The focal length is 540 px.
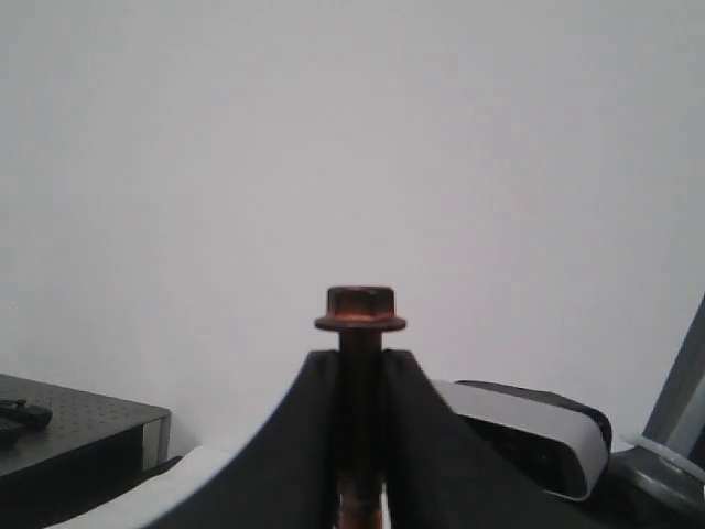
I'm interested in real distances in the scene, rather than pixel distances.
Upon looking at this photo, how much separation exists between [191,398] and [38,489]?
0.798ft

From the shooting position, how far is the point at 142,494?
662 mm

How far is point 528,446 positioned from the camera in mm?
180

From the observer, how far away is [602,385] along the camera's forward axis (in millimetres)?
671

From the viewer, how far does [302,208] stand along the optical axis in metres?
0.784

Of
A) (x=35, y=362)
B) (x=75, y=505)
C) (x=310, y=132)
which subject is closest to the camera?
(x=75, y=505)

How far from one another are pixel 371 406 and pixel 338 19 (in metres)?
0.756

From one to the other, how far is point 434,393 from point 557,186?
65.6 centimetres

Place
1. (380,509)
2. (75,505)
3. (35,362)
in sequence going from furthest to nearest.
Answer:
(35,362), (75,505), (380,509)

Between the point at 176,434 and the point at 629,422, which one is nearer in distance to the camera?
the point at 629,422

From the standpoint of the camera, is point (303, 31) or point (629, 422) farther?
point (303, 31)

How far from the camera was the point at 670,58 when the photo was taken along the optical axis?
0.668 m

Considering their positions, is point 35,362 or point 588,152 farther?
point 35,362

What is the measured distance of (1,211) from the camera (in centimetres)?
91.7

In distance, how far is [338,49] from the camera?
0.779 meters

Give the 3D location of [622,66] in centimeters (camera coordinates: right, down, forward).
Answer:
(33.5, -21.6, 68.1)

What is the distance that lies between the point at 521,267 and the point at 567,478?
54.7cm

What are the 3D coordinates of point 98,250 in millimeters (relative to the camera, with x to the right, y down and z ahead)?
(-404, 16, 871)

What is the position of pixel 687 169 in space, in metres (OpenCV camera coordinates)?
(0.400, -0.086, 0.657)

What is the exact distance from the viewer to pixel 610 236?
67.5cm

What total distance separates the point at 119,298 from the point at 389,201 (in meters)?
0.455

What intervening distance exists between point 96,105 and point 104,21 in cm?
13.3

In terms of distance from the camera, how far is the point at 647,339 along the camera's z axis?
0.656m
